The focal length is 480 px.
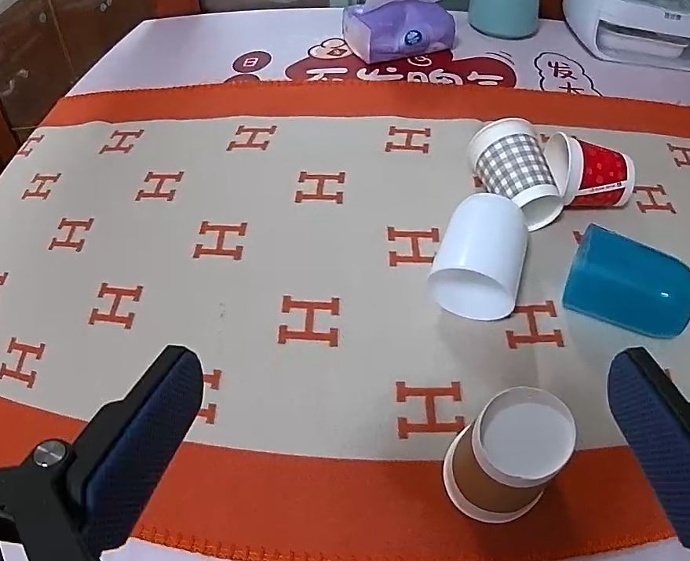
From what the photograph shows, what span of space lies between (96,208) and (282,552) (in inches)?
15.00

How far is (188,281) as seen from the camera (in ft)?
1.320

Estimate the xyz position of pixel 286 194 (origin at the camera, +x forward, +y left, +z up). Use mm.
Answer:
(459, 57, 81)

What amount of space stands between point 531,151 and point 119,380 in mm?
394

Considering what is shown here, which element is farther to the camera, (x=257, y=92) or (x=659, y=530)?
(x=257, y=92)

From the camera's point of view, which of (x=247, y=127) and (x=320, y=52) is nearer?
(x=247, y=127)

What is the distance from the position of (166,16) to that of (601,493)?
0.964 m

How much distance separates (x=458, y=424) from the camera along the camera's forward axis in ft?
1.039

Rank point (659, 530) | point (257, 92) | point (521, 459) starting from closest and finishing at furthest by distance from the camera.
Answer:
point (521, 459) < point (659, 530) < point (257, 92)

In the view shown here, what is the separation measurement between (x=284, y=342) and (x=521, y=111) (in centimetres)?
39.2

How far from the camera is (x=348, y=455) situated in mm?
310

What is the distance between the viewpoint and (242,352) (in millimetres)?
360

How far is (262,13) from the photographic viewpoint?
737mm

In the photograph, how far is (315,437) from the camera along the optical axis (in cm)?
31.9

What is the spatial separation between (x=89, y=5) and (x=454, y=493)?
1180 millimetres

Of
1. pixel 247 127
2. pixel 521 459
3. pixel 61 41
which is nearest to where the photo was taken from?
pixel 521 459

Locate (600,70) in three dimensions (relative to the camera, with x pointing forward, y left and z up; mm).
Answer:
(588, -374, 303)

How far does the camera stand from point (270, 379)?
347 millimetres

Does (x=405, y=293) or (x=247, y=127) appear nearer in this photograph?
(x=405, y=293)

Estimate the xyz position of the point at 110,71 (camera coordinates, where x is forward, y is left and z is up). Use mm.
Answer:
(649, 382, 314)

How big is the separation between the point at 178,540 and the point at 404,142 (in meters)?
0.429

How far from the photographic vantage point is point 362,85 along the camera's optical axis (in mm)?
570

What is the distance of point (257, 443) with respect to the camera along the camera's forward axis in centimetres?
31.7
